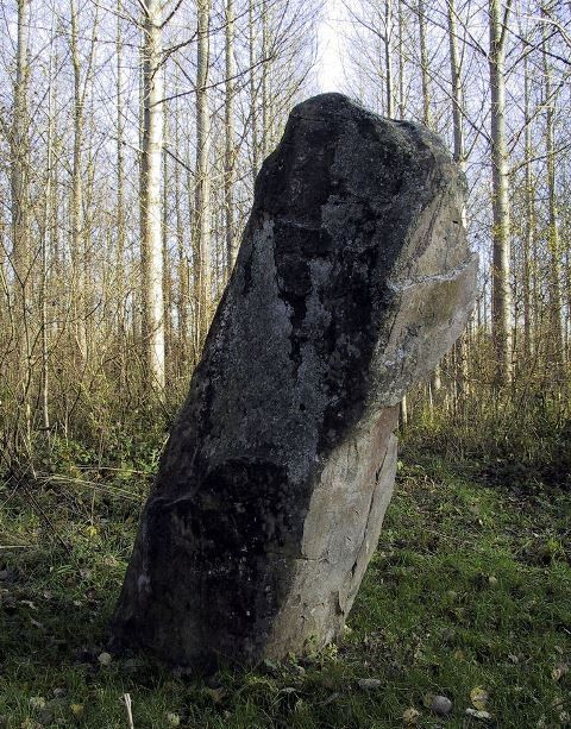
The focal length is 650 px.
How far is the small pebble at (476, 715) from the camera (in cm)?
294.1
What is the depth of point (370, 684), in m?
3.135
